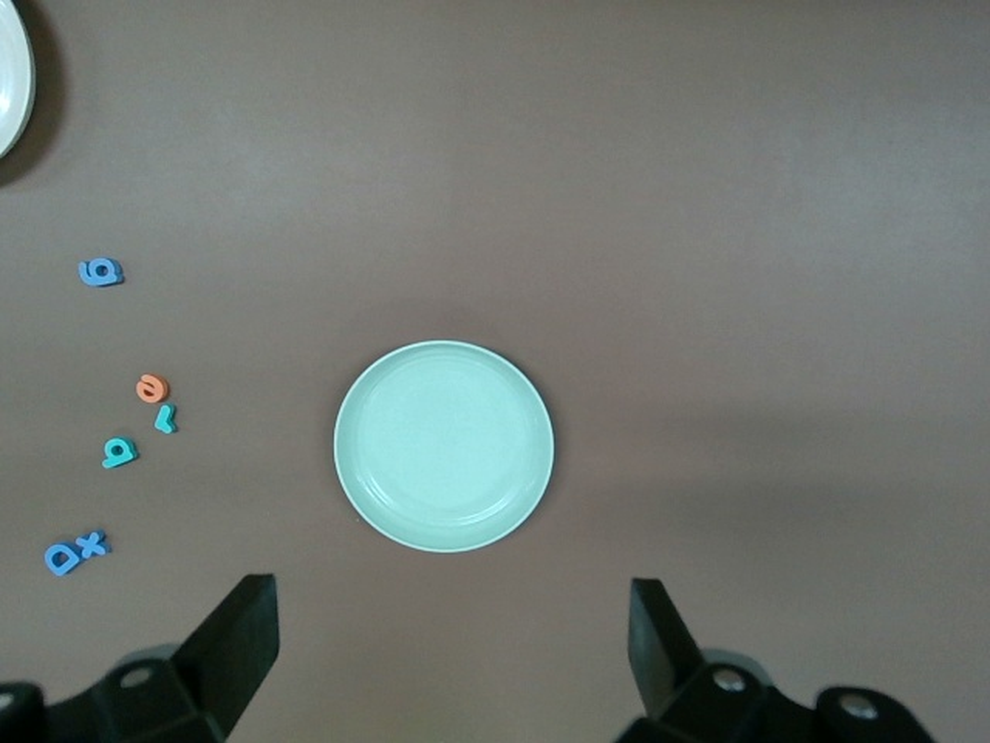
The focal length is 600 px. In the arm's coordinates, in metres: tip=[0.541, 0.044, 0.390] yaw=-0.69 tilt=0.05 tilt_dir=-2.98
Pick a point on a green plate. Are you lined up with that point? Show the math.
Green plate: pixel (444, 434)
Spot straight below the gripper: (495, 376)
Gap right in the picture ≈ -0.048 m
Gap up in the picture ≈ -0.055 m
Picture right, in the arm's axes = (cos(yaw), sin(yaw)) = (cos(-0.69), sin(-0.69)) = (0.771, -0.637)
Picture up, in the arm's axes = (-sin(yaw), cos(yaw)) = (0.637, 0.771)
Move = gap right × picture right + gap up × picture up = -0.048 × (0.771, -0.637) + (-0.055) × (0.637, 0.771) = (-0.072, -0.012) m
Goal = tip + move = (0.541, 0.044) + (-0.072, -0.012) = (0.469, 0.032) m
Length of the move = √((-0.072)² + (-0.012)²) = 0.073 m
Lined up (within 0.02 m)? 0.073 ≥ 0.02, so no
